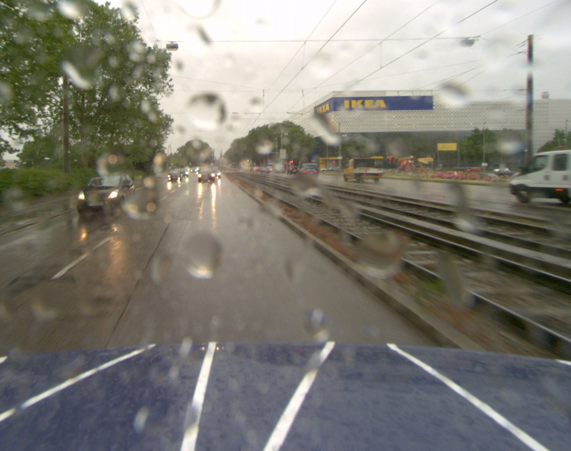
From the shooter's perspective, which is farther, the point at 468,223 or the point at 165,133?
the point at 165,133

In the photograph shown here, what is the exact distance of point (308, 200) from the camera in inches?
692

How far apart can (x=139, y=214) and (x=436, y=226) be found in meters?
9.38

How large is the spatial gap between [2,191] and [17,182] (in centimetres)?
118

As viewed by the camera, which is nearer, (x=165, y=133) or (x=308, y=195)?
(x=308, y=195)

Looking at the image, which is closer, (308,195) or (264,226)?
(264,226)

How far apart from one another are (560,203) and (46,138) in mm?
33934

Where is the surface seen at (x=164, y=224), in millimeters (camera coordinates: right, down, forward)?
(-3594, 19, 9933)

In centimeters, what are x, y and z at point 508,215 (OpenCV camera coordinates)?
(648, -42, 1226)

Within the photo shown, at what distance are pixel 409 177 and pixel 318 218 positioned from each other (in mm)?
36698

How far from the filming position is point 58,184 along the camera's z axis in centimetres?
1985

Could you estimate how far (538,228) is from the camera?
10.6 meters

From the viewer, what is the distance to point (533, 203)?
17.0 m

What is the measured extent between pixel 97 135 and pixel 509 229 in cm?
3547

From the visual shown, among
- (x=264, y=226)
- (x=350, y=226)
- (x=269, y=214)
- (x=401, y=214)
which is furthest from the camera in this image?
(x=401, y=214)

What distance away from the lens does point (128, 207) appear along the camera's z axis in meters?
11.6

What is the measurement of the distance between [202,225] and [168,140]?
49.9 meters

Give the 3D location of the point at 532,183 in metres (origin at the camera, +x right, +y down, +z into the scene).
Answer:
(9.98, -1.93, 16.96)

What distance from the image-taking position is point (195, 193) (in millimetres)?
20761

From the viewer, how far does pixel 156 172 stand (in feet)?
207

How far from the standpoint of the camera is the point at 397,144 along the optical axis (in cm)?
5910

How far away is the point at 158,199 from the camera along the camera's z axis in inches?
700

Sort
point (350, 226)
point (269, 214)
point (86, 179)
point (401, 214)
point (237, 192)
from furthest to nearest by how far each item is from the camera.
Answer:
point (86, 179)
point (237, 192)
point (401, 214)
point (269, 214)
point (350, 226)
